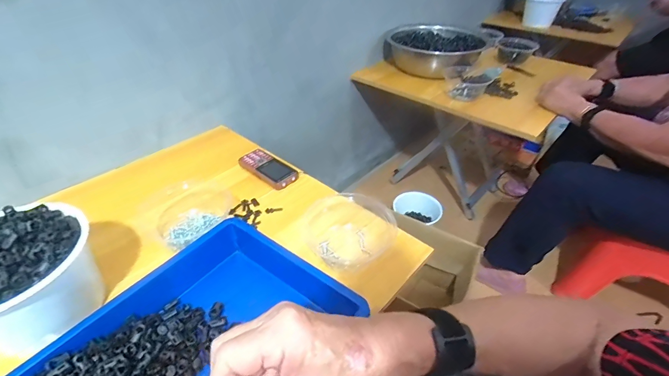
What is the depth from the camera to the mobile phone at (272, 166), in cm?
66.5
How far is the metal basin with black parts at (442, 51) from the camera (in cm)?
111.8
